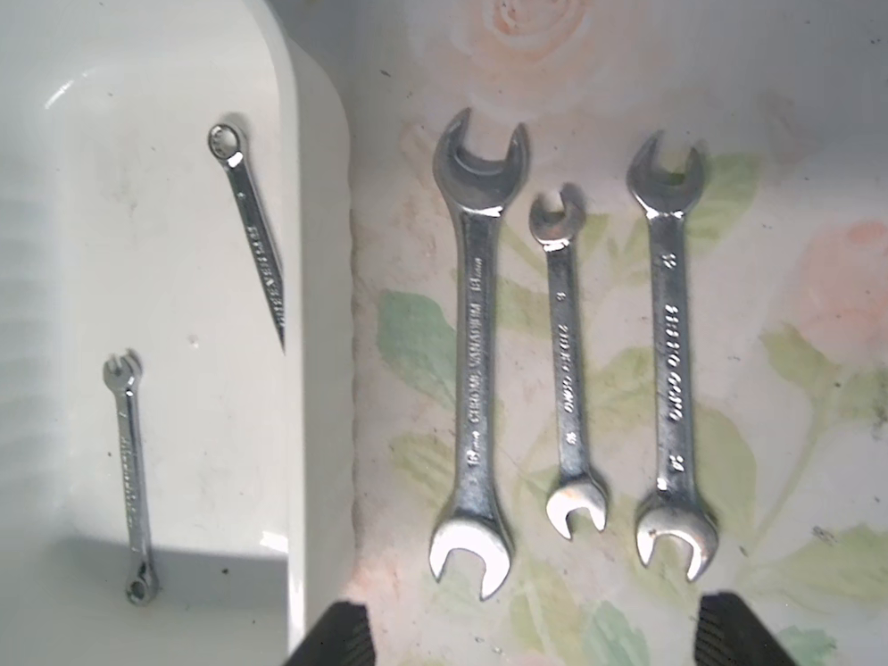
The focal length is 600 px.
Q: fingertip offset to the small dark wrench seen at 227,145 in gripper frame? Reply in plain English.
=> Travel 4.7 in left, 0.8 in up and 7.1 in forward.
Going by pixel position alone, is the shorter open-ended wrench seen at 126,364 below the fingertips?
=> No.
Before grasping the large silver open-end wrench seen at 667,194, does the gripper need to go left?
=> No
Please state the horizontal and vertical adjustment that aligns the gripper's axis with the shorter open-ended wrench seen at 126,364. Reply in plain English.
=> The in-plane displacement from the gripper axis to the shorter open-ended wrench seen at 126,364 amounts to 6.5 in left and 2.3 in down.
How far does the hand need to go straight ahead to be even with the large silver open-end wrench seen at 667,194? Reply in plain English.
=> Around 5.8 in forward.
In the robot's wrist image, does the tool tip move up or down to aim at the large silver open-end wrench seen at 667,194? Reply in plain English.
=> Direction: up.
